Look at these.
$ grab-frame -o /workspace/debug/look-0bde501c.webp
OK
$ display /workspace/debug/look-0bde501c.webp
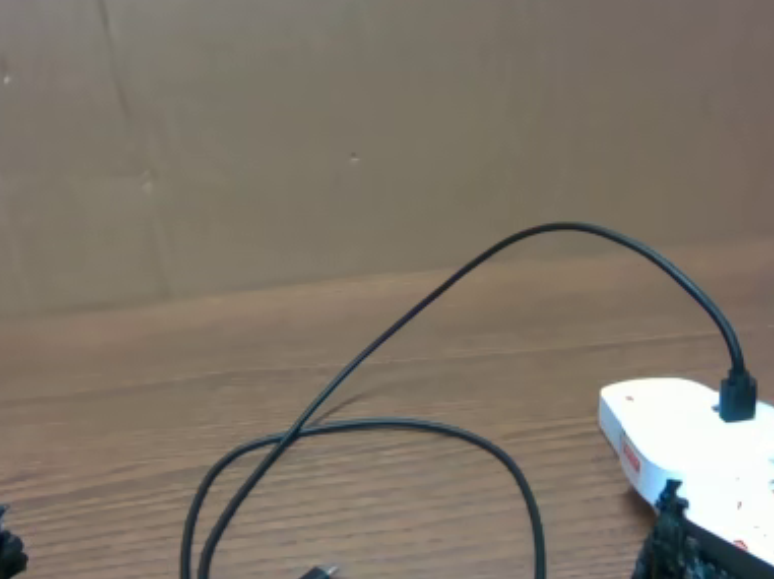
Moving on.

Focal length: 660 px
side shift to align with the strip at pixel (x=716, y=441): 17.3cm right
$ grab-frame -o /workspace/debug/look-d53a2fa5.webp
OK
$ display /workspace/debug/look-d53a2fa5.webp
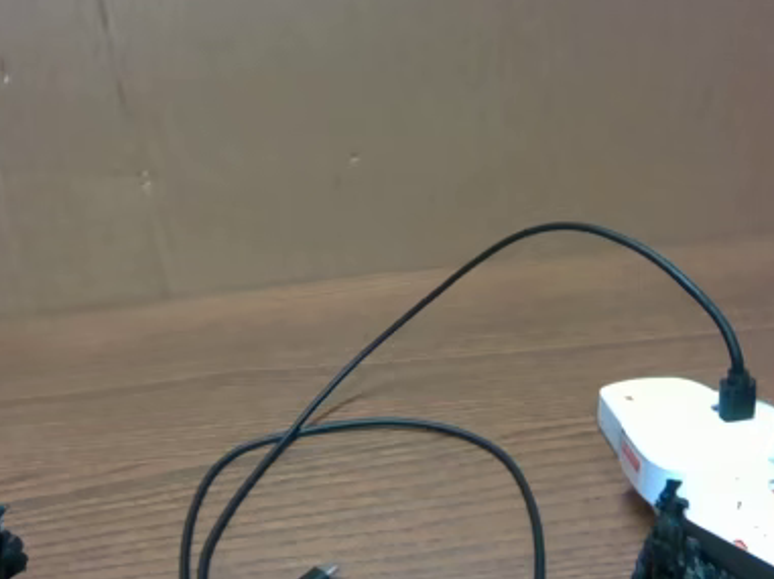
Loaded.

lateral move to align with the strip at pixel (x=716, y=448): 17.2cm right
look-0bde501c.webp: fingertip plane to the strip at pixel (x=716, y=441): 16.8cm
